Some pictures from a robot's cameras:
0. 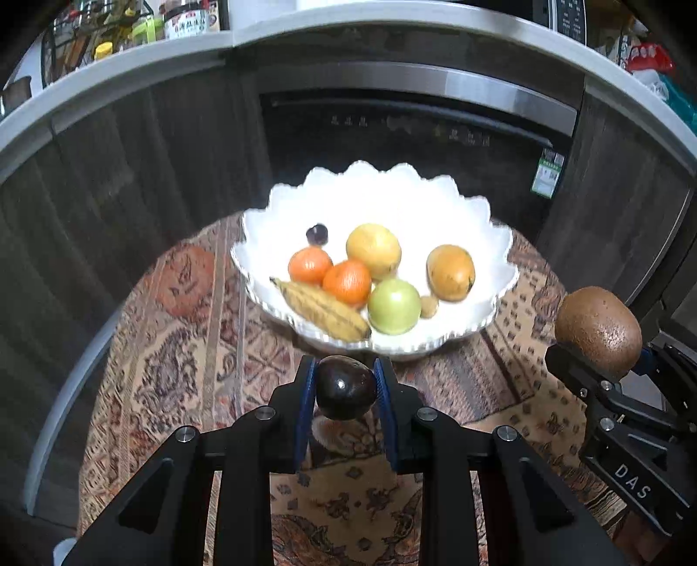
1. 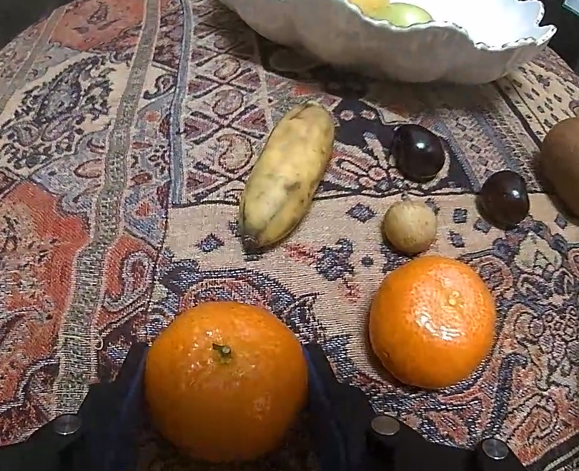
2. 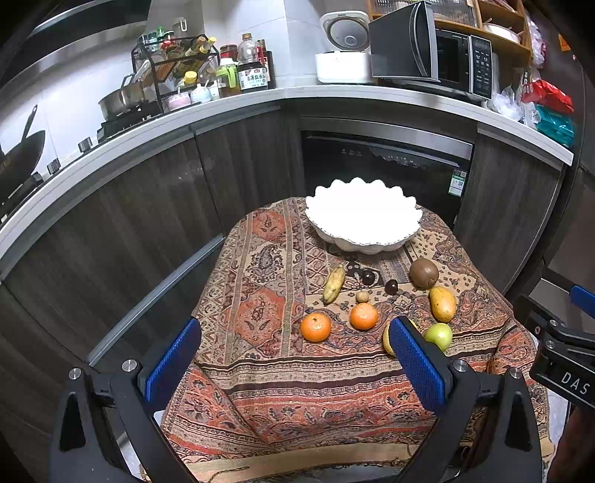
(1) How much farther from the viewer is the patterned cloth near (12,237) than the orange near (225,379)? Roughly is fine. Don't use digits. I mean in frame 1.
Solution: sixty-four millimetres
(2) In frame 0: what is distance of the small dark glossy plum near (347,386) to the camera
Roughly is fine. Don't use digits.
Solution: one hundred six millimetres
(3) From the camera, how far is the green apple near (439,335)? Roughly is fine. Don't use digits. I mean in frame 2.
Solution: two hundred eighty-two millimetres
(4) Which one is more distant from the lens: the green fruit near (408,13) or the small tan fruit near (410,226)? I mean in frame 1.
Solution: the green fruit
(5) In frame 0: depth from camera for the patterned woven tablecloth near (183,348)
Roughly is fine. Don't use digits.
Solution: two hundred forty-one millimetres
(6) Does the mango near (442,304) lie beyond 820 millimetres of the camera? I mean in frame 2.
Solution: no
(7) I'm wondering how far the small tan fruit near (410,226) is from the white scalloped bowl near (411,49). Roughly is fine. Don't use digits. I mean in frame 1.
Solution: one hundred two millimetres
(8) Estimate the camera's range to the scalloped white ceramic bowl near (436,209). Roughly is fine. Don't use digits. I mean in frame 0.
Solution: three hundred nineteen millimetres
